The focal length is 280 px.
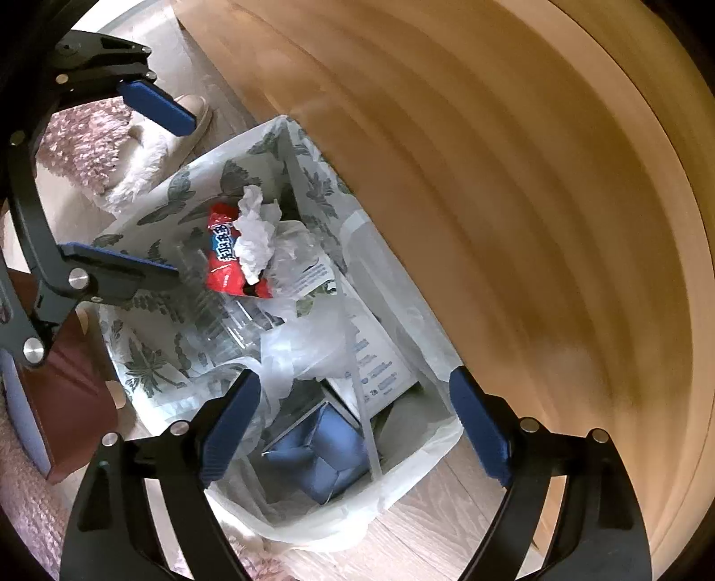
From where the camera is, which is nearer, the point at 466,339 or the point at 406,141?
the point at 406,141

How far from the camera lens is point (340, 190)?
158 mm

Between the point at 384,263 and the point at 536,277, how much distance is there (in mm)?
98

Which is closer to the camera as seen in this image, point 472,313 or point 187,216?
point 472,313

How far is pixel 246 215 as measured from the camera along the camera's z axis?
0.667ft

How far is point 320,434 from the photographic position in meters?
0.16

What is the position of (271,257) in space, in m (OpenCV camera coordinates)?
(-0.073, -0.034, 0.228)

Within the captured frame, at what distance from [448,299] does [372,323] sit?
0.383ft

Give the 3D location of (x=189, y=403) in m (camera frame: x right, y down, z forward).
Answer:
(-0.132, 0.085, 0.178)

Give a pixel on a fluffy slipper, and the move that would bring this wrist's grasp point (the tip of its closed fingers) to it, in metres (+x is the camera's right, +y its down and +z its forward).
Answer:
[152, 148], offset (-0.287, -0.245, 0.137)

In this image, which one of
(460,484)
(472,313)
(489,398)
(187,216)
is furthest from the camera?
(460,484)

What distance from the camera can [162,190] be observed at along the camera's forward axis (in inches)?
5.99

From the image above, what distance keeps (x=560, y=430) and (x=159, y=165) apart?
1.599 ft

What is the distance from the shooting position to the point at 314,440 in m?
0.16

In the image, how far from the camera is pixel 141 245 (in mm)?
180

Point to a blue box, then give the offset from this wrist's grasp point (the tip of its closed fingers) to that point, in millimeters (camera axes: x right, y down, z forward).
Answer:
(322, 452), offset (-23, 66, 31)

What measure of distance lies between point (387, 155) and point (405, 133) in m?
0.02

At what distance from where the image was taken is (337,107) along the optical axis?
10.7 centimetres

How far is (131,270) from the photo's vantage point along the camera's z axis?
0.07 meters
